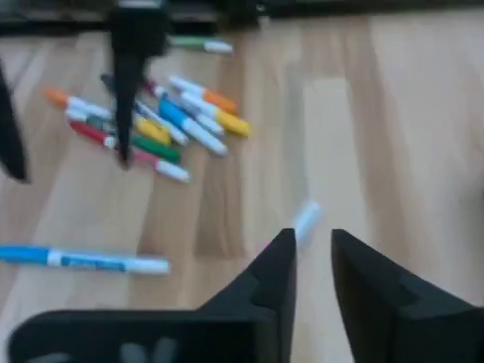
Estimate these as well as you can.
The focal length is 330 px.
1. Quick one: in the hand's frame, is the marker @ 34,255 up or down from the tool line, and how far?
0.074 meters down
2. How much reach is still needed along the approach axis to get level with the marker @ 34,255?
0.102 meters
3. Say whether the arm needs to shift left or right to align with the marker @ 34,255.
Left
